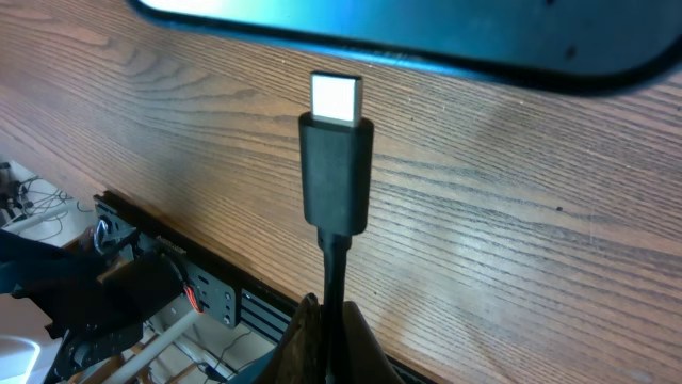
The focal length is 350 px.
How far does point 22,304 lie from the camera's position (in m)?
0.27

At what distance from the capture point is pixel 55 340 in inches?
10.39

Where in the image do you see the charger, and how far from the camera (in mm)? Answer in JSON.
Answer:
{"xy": [337, 171], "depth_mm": 73}

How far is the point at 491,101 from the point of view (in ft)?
0.65

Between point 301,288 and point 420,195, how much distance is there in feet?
0.56

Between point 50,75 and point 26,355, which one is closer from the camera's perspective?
point 26,355

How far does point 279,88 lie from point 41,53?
350 mm

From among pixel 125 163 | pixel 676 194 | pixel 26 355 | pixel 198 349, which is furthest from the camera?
pixel 198 349

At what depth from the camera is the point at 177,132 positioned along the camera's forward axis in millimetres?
345

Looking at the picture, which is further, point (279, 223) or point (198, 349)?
point (198, 349)

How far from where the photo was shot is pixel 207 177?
1.145ft

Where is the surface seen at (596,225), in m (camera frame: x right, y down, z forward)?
(0.149, 0.020, 0.198)

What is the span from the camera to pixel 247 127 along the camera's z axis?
29.6 cm

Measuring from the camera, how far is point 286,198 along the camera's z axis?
30.8cm

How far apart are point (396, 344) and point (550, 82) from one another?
0.802 ft

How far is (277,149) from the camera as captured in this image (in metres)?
0.29

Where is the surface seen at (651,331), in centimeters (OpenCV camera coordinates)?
(18.9, 8.5, 20.6)

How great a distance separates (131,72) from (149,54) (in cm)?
3.8
